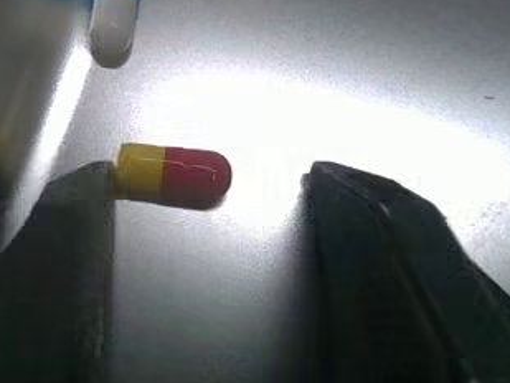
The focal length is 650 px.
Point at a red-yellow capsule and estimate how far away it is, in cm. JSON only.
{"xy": [177, 177], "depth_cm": 10.2}
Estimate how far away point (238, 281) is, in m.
0.101
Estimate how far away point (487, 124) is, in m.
0.109
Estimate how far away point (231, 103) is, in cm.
11.1
